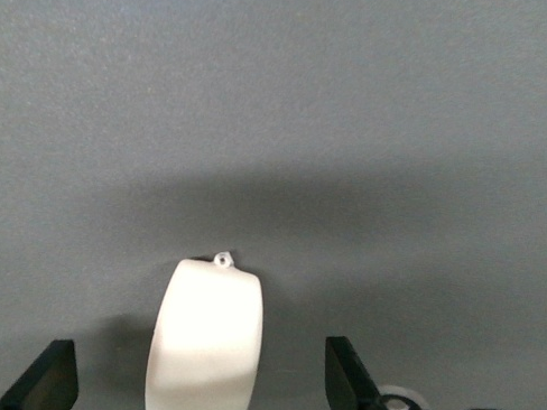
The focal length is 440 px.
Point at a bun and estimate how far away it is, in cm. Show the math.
Pixel: (206, 348)
Edge pixels: (152, 334), (259, 354)
Apparent span = sqrt((259 - 152)^2 + (354 - 334)^2) = 109 px
True span ≈ 3.7 cm
Depth = focal length * true span / apparent span = 440 * 3.7 / 109 = 14.9 cm
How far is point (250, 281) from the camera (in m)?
0.162
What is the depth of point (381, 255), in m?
0.180
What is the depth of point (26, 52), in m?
0.159
